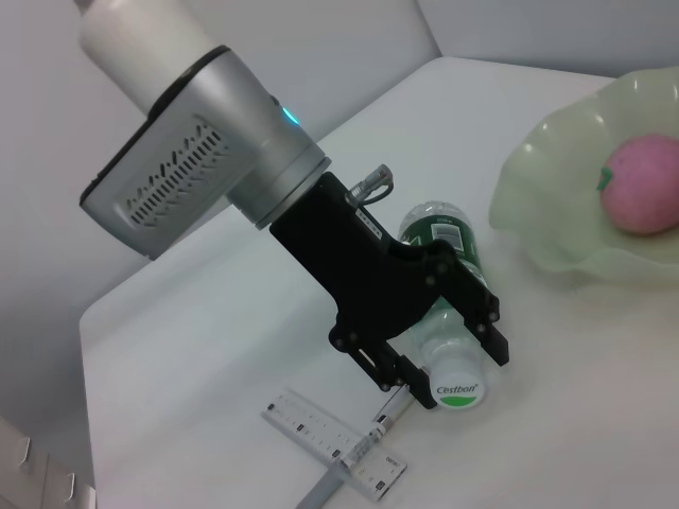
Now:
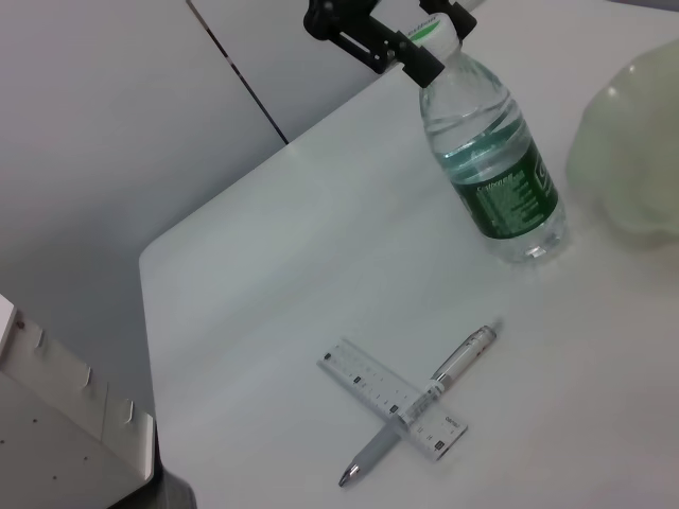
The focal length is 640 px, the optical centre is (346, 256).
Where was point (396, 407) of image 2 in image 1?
[338, 452]
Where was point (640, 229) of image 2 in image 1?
[556, 269]
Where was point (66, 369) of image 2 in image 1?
[3, 445]
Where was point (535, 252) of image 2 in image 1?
hidden
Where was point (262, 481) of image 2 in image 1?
out of view
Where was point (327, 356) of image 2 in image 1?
[270, 407]
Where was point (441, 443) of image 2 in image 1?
[382, 483]
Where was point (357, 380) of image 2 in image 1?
[300, 428]
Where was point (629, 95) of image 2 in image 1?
[543, 150]
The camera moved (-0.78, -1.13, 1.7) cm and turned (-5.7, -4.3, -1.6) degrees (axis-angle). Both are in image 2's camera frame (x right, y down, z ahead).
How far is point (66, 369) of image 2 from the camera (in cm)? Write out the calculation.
Same point in image 1: (3, 445)
Lens distortion: small
Without the rotation = (3, 445) rotated by (5.7, 4.3, 1.6) degrees = (66, 364)
Shift in y = 364 − 369 = -5 px, too small to triangulate
Estimated depth ≈ 159.1 cm
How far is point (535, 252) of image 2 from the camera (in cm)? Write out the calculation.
Same point in image 1: hidden, so can't triangulate
Estimated depth ≈ 43.8 cm
